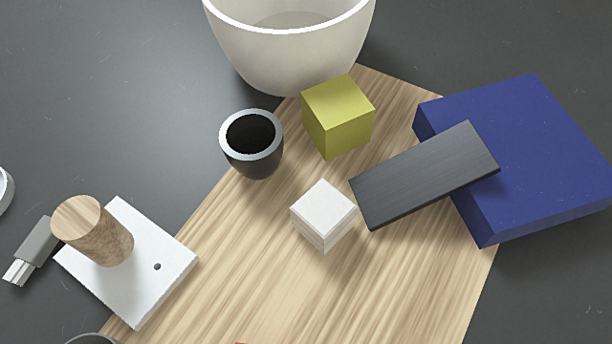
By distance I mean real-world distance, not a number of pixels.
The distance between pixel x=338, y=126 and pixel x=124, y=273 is 0.178 m.
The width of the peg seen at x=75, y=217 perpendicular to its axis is 0.029 m.
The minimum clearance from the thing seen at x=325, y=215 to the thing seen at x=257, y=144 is 0.036 m.
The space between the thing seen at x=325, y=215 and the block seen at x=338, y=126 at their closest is 0.032 m.
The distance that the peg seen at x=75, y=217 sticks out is 0.050 m.
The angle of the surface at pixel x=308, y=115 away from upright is 1 degree.
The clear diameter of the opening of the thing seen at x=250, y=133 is 0.036 m.
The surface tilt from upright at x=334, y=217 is 89 degrees.
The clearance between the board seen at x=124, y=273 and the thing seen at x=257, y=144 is 0.065 m.
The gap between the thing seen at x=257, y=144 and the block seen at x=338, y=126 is 0.025 m.
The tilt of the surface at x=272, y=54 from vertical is 4 degrees.
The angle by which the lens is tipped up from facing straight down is 31 degrees.
